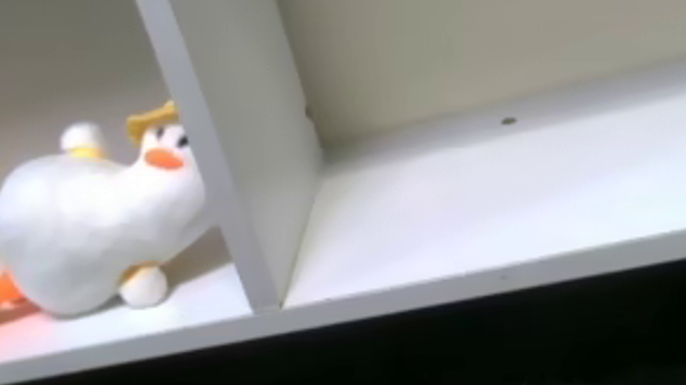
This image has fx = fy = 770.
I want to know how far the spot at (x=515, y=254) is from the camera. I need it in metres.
0.308
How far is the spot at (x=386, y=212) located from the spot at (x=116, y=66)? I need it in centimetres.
19.1
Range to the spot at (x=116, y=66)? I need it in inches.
18.0
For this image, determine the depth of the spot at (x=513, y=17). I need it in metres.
0.467
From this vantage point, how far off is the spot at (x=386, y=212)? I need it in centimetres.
38.0
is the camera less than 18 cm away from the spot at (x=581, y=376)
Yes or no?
No
